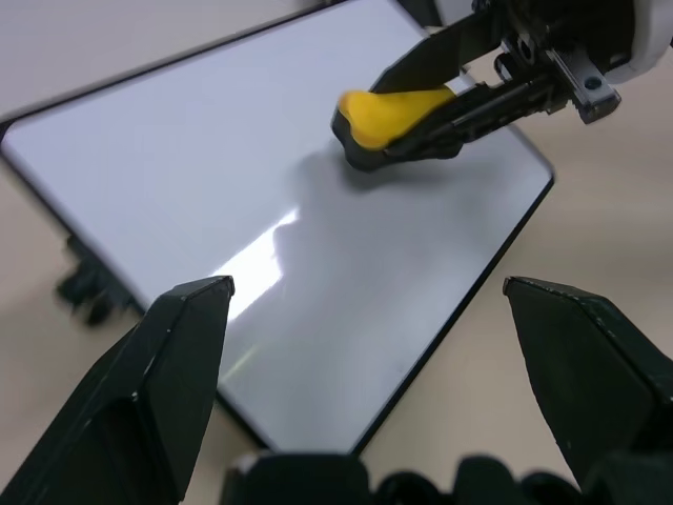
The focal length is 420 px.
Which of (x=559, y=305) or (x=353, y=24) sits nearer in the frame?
(x=559, y=305)

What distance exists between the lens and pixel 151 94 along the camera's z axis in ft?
0.658

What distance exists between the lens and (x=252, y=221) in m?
0.196

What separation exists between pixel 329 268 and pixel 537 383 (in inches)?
4.89

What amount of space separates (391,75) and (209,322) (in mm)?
154

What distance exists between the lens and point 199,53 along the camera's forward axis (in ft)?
0.728

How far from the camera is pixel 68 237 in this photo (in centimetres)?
16.3

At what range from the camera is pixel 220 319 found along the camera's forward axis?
0.097 m

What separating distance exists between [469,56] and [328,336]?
0.147 meters

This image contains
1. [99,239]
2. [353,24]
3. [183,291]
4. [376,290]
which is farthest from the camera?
[353,24]

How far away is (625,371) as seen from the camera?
2.53 inches

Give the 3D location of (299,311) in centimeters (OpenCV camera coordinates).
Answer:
(-1.7, 2.5, 18.8)

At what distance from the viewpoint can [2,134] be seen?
167 mm

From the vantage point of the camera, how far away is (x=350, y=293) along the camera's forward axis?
20.1 cm

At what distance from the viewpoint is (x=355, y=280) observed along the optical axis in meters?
0.205

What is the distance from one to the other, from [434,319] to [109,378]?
0.176 meters

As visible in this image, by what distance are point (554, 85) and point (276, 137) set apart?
13.3 cm

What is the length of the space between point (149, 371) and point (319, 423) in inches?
4.94

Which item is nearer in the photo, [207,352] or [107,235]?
[207,352]

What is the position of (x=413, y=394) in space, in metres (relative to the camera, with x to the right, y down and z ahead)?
(0.037, 0.066, 0.196)

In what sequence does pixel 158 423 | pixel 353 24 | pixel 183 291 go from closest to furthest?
1. pixel 158 423
2. pixel 183 291
3. pixel 353 24

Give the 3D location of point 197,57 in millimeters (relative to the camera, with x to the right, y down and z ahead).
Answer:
(-75, -107, 220)

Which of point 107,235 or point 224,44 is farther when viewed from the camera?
point 224,44
